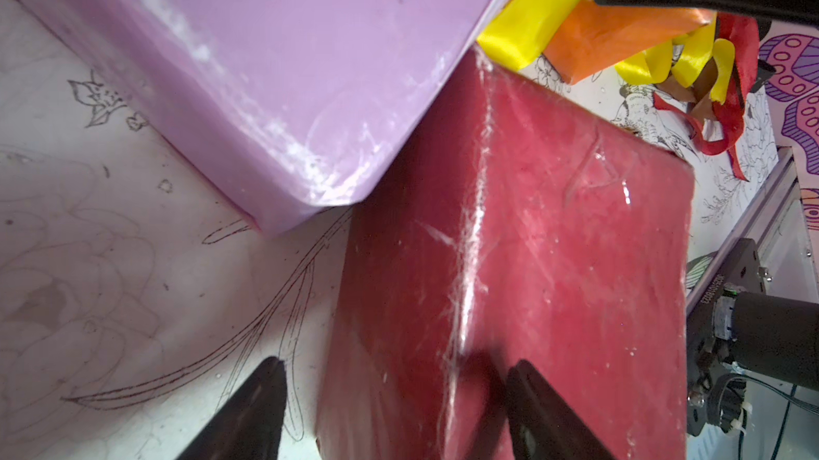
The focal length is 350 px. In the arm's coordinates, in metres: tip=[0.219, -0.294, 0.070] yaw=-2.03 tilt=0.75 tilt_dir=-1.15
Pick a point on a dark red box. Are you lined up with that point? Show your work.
Dark red box: at (564, 252)
Spot straight below the gripper: (398, 378)
Error right in the image ≈ 0.048 m
Error up in the image ≈ 0.031 m
Image right, in the arm's axes = (cos(yaw), sin(yaw)) = (cos(-2.03), sin(-2.03)) = (-0.443, -0.896)
Image up, in the arm's axes = (-sin(yaw), cos(yaw)) = (0.896, -0.443)
Move = error right * image right + error up * image up = 0.048 * (-0.443, -0.896) + 0.031 * (0.896, -0.443) = (0.007, -0.057) m
Goal = tip + move = (0.219, -0.294) + (0.007, -0.057) = (0.226, -0.351) m
Distance to move = sqrt(0.007^2 + (-0.057)^2) = 0.057 m
Lined up (within 0.02 m)? 0.057 >= 0.02, so no
